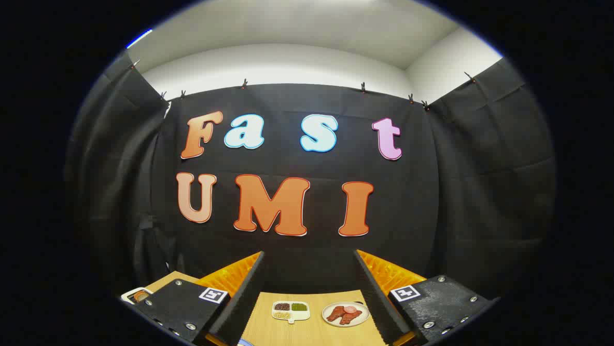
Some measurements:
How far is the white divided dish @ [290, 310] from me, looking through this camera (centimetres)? 47.3
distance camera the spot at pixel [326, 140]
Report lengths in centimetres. 83.2
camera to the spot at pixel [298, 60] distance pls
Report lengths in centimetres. 133.4
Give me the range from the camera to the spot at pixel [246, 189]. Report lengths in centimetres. 77.8
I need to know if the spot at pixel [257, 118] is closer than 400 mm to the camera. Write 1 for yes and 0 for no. 0
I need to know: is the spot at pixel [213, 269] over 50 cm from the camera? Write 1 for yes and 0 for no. 1
